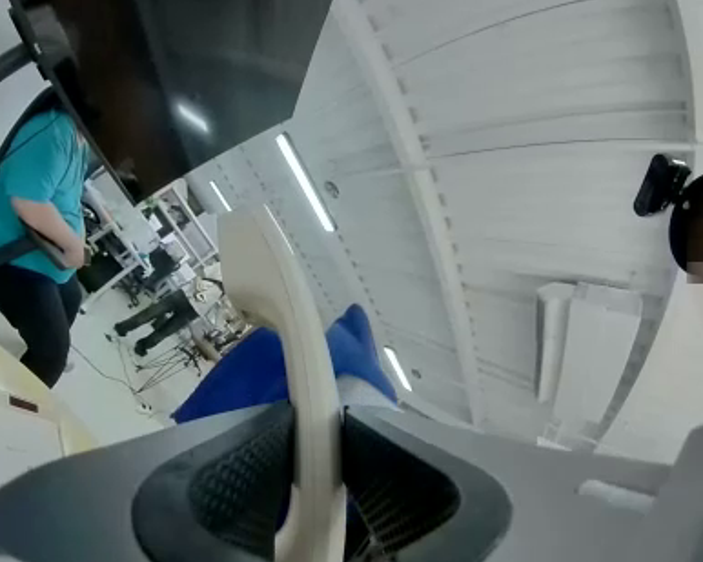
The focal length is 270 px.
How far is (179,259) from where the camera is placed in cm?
356.3

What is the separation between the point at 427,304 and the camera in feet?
11.183

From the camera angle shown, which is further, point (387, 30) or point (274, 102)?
point (387, 30)

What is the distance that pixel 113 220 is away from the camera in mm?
1874

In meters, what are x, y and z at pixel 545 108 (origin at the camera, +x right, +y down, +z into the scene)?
(1.194, -1.014, 1.337)

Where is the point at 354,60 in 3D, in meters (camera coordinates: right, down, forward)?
(0.072, -1.799, 1.893)

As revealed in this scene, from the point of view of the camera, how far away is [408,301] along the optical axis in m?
3.651

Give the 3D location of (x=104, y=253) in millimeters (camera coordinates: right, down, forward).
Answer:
(-2599, -284, 2224)

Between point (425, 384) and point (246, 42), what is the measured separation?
16.030 ft

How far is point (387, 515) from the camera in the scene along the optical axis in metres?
0.081

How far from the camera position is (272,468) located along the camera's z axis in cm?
8.7

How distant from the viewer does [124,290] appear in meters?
3.224

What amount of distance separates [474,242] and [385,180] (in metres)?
1.018

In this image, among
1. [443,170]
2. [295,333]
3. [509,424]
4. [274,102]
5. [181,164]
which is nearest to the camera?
[295,333]

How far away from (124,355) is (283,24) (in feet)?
9.710

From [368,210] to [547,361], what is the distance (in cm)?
227.7

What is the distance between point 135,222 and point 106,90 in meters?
2.261

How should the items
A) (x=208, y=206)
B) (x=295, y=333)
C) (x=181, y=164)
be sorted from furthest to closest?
(x=208, y=206)
(x=181, y=164)
(x=295, y=333)

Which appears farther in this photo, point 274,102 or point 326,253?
point 326,253

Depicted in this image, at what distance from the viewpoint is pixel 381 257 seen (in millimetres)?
3455

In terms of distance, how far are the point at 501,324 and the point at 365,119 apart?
241.6 centimetres

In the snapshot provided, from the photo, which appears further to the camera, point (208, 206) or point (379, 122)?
point (208, 206)

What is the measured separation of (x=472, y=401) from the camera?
363.6cm
